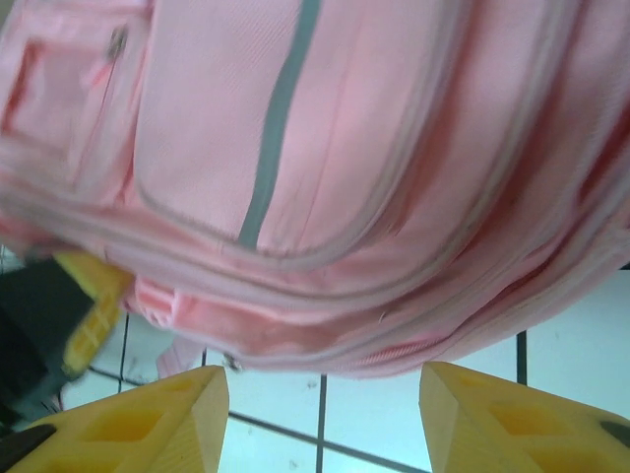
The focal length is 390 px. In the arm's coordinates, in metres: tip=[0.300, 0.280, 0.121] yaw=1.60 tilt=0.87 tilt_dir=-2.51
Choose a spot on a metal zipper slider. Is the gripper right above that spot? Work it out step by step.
Metal zipper slider: at (119, 34)
Spot straight below the gripper: (433, 358)
Offset right in the image ≈ -0.147 m
Offset up in the image ≈ 0.181 m
Image right, in the arm's axes = (cos(yaw), sin(yaw)) = (cos(1.60), sin(1.60)) = (-0.029, 1.000)
Image up, in the arm's axes = (-sin(yaw), cos(yaw)) = (-1.000, -0.029)
Move = offset right × image right + offset up × image up = -0.147 × (-0.029, 1.000) + 0.181 × (-1.000, -0.029) = (-0.177, -0.152) m
New position = tip + move = (0.300, 0.280) + (-0.177, -0.152) = (0.123, 0.128) m
Distance to move = √((-0.177)² + (-0.152)²) = 0.233 m
Lined up (within 0.02 m)? 0.233 ≥ 0.02, so no
